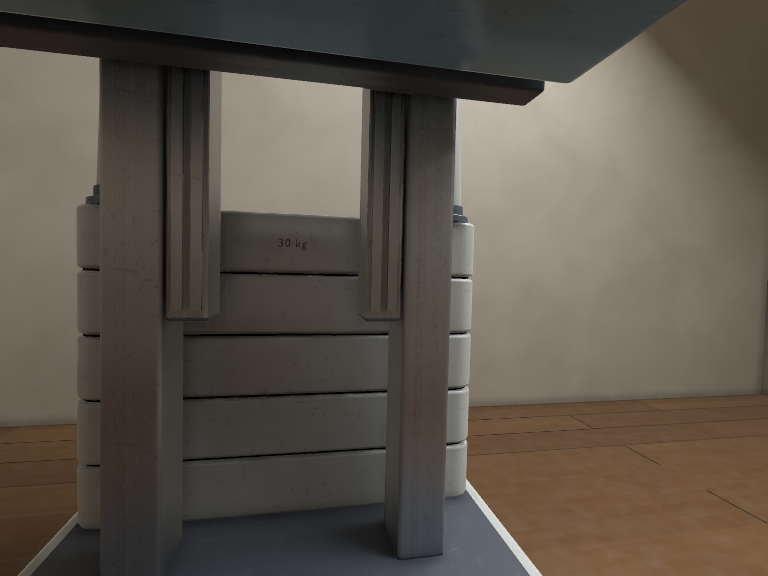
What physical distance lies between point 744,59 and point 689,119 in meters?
0.41

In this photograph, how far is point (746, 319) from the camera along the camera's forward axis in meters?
1.95

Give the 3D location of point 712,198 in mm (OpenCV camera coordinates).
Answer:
(1511, -412, 1878)

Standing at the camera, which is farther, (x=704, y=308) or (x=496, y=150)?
(x=704, y=308)

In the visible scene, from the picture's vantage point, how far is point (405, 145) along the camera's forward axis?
451 millimetres

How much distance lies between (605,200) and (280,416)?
1.74 meters

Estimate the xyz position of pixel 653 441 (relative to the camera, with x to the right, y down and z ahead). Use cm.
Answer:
(90.4, 51.5, 137.0)

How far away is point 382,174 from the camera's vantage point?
43.7cm

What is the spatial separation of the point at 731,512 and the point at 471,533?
34.18 inches

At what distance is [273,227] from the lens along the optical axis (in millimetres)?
523

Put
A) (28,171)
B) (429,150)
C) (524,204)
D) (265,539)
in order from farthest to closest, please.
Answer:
1. (524,204)
2. (28,171)
3. (265,539)
4. (429,150)

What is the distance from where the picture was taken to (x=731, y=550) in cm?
82.6

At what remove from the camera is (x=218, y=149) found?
17.69 inches

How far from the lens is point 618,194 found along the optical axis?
5.844 feet

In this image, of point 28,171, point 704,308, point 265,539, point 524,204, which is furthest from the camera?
point 704,308

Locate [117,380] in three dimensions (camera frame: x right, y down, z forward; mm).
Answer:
(-258, 90, 395)

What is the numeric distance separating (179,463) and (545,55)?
0.56 m

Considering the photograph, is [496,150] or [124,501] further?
[496,150]

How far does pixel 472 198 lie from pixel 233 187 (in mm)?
918

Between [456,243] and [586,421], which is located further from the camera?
[586,421]

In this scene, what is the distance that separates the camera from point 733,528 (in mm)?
900

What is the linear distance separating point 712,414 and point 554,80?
187.1 centimetres

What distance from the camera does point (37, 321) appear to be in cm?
137.0
